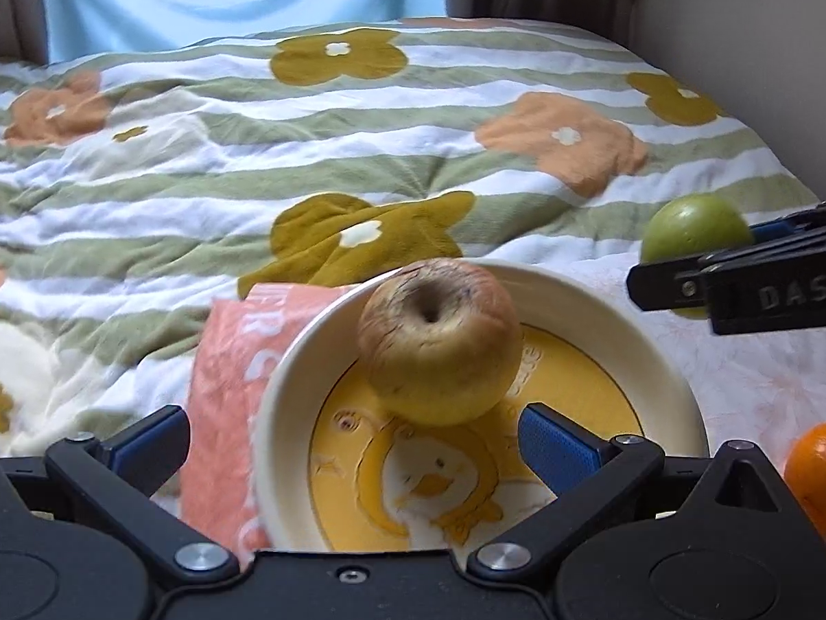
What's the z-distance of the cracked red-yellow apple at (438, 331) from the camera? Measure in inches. Close to 7.6 in.
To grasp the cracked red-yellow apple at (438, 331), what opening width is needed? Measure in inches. Just about 2.6 in.
